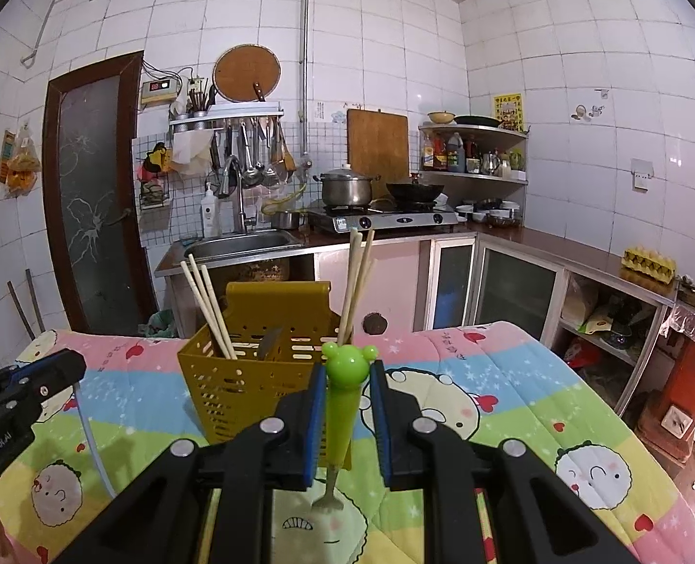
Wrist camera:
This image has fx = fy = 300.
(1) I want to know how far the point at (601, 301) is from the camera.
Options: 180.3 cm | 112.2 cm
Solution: 112.2 cm
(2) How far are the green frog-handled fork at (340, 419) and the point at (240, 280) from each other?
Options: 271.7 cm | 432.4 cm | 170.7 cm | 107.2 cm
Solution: 107.2 cm
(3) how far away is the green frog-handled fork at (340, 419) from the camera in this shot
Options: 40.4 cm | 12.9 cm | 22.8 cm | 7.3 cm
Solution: 12.9 cm
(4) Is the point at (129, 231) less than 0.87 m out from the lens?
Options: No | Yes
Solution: No
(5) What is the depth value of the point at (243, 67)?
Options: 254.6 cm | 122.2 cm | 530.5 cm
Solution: 122.2 cm
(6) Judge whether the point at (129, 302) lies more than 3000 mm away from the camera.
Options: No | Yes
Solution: No
